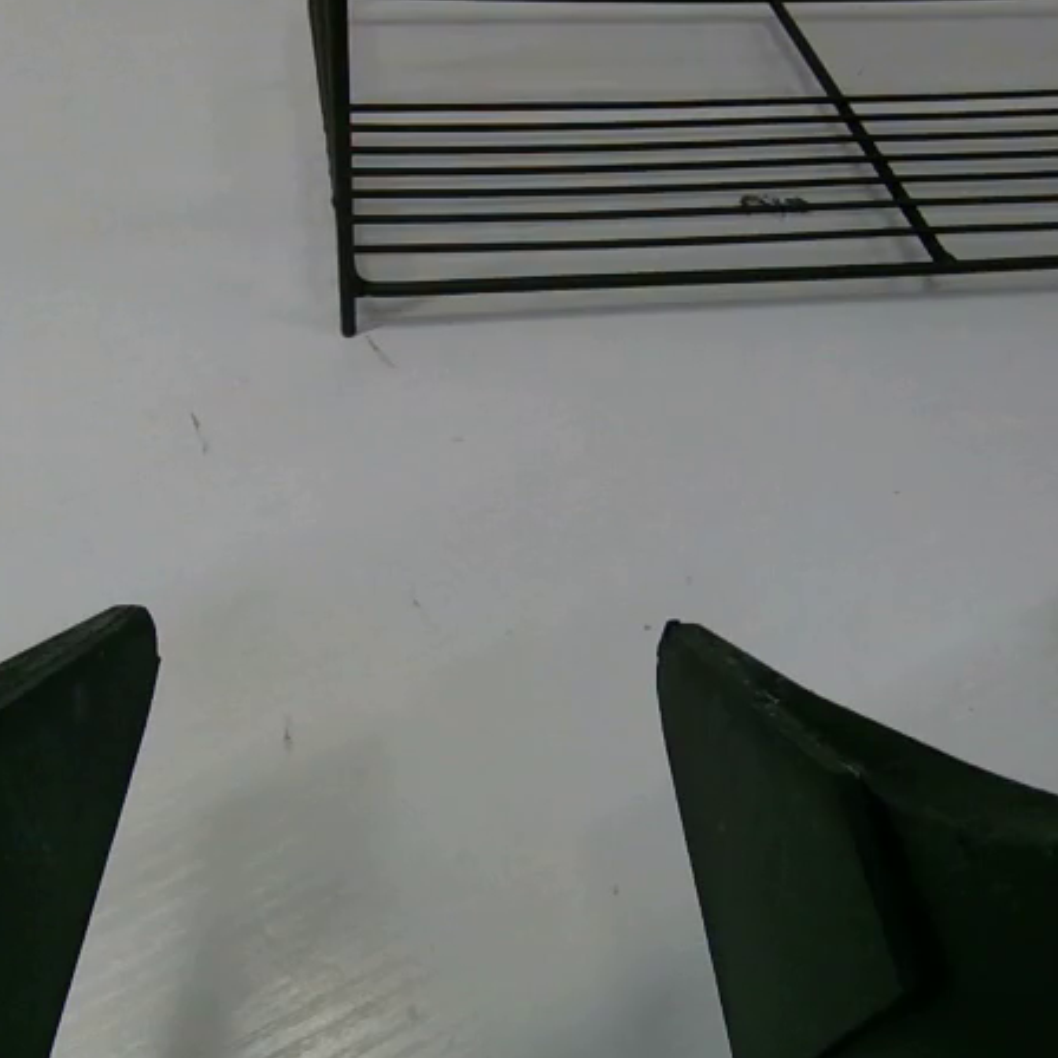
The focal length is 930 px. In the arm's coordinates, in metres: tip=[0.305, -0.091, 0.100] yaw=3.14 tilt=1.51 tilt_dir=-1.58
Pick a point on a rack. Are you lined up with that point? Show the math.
Rack: at (955, 164)
Where the gripper would land, going straight down: (393, 824)
Error right in the picture ≈ 0.225 m
Error up in the picture ≈ 0.277 m
Picture right, in the arm's axes = (cos(yaw), sin(yaw)) = (cos(3.14), sin(3.14)) = (-1.000, 0.002)
Picture up, in the arm's axes = (-sin(yaw), cos(yaw)) = (-0.002, -1.000)
Move = error right × picture right + error up × picture up = 0.225 × (-1.000, 0.002) + 0.277 × (-0.002, -1.000) = (-0.226, -0.277) m
New position = tip + move = (0.305, -0.091) + (-0.226, -0.277) = (0.079, -0.368) m
Length of the move = √((-0.226)² + (-0.277)²) = 0.357 m
Lined up (within 0.02 m)? 0.357 ≥ 0.02, so no
